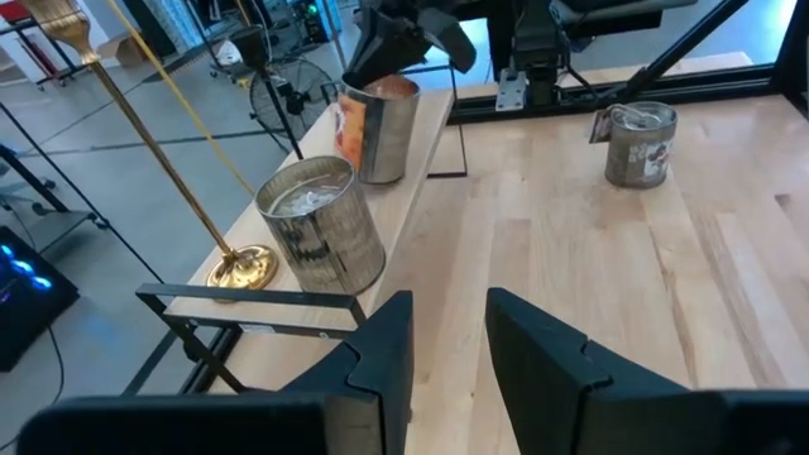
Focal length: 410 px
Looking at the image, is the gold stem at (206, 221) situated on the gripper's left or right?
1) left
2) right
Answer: 1) left
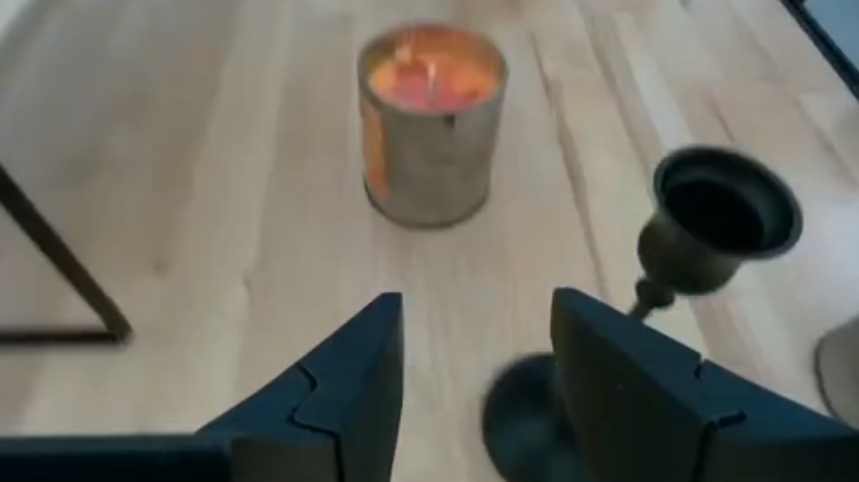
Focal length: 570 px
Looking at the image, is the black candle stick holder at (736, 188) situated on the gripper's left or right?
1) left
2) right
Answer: 2) right
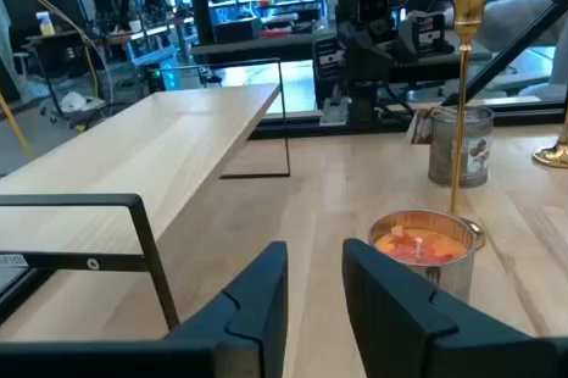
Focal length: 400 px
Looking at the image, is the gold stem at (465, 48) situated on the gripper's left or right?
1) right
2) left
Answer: 1) right
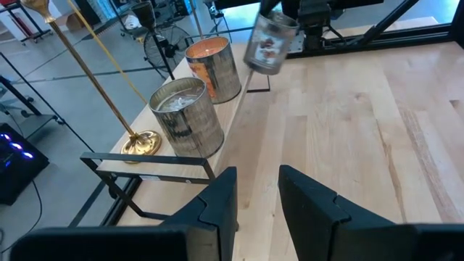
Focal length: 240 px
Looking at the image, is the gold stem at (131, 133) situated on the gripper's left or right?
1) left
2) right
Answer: 1) left
